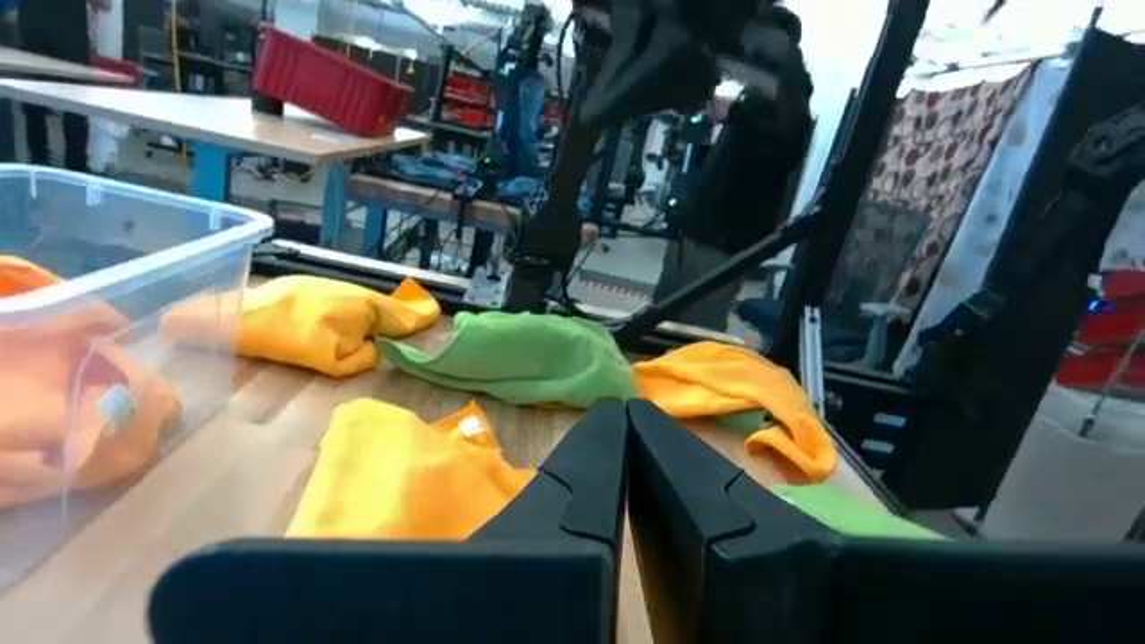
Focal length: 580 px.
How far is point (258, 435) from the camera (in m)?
0.42
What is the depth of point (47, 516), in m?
0.29
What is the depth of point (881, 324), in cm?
255.5
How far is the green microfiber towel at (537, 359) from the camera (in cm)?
60.6
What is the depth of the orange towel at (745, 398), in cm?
63.8
